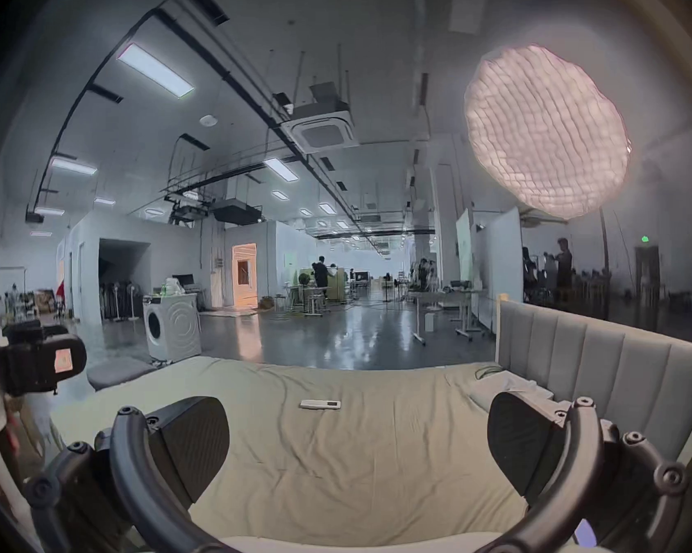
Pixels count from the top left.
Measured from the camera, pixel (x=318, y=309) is 6.39m away.
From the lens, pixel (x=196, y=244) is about 7.14m away.
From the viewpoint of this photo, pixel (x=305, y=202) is 7.89m away.
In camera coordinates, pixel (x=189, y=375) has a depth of 1.05m.
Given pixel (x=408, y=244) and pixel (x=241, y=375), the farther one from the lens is pixel (x=408, y=244).
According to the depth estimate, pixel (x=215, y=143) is 5.40m from the camera.
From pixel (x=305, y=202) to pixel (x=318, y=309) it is 3.86m.
